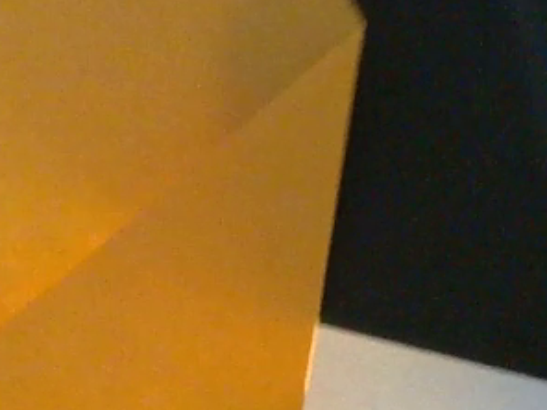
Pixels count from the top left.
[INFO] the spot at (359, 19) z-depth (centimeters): 8.0
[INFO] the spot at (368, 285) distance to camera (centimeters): 8.0
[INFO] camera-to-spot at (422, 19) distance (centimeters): 7.5
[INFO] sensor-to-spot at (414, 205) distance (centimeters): 7.6
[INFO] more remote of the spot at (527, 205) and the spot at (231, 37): spot at (231, 37)
